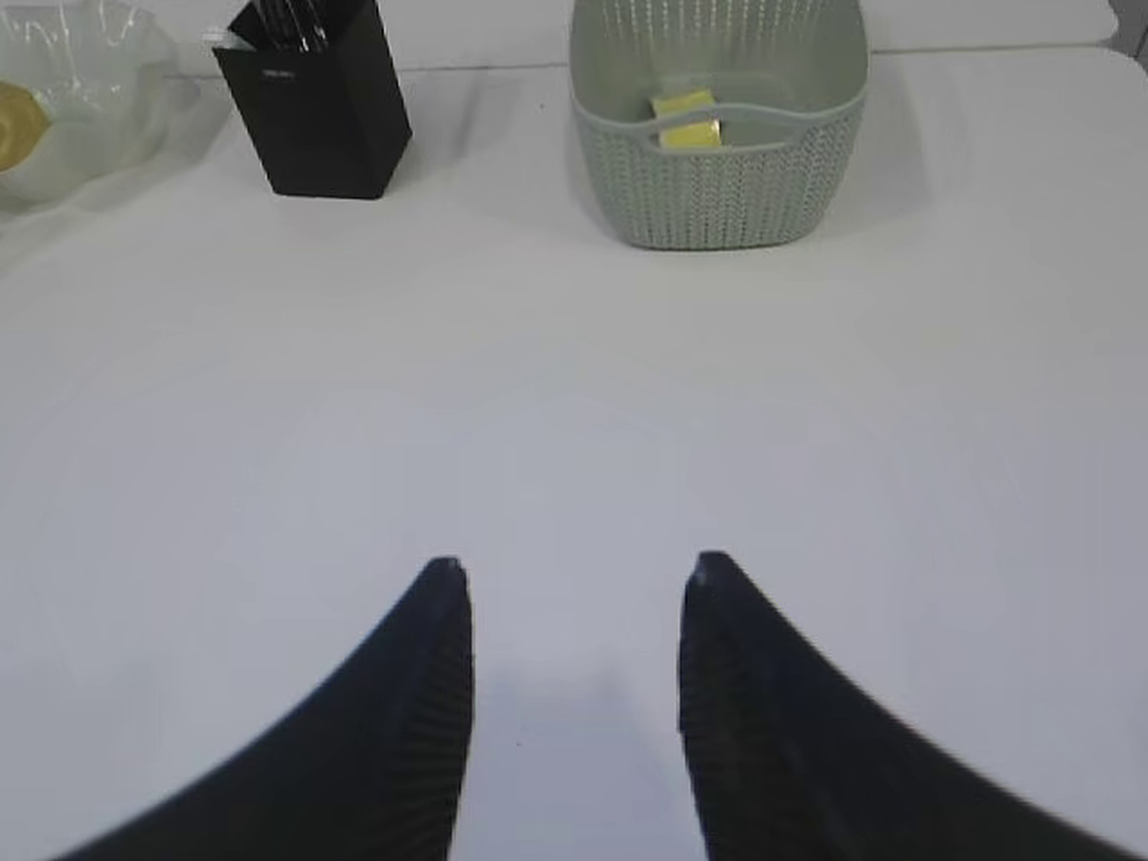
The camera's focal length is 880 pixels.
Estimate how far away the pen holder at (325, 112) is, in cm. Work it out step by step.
Actual size ≈ 9.4 cm
Edge pixels: (245, 119), (396, 78)
Size in the image = √((396 - 245)² + (119 - 78)²) = 156 px
Distance from the camera = focal length · actual size / size in the image = 880 · 9.4 / 156 = 53.0 cm
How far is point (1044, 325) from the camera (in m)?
0.435
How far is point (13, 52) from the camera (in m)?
0.652
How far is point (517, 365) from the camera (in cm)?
45.5
